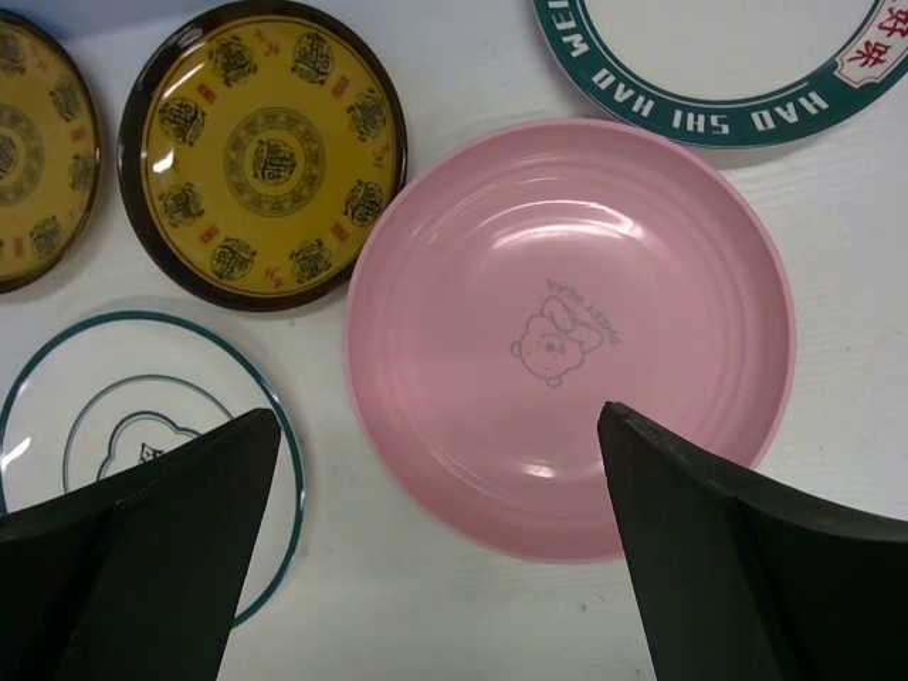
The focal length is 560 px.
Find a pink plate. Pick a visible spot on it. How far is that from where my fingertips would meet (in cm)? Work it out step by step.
Where the fingertips would meet: at (436, 417), depth: about 14.9 cm
Pink plate: at (572, 266), depth: about 27.6 cm
Ahead = object depth - fingertip depth = 27.6 - 14.9 = 12.7 cm
Right of the fingertips: about 6.2 cm
Down from the fingertips: about -5.8 cm
Distance = sqrt(ahead^2 + right^2 + down^2) = sqrt(12.7^2 + 6.2^2 + (-5.8)^2) = 15.3 cm
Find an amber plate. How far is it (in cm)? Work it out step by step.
Pixel: (48, 119)
Edge pixels: (50, 36), (50, 268)
Size in the image = 268 - 36 = 232 px
Real size: about 12.2 cm
Depth = focal length * real size / size in the image = 560 * 12.2 / 232 = 29.4 cm
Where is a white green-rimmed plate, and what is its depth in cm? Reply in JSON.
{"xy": [670, 67], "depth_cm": 26.4}
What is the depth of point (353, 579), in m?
0.301
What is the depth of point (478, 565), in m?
0.292
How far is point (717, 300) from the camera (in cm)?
26.8
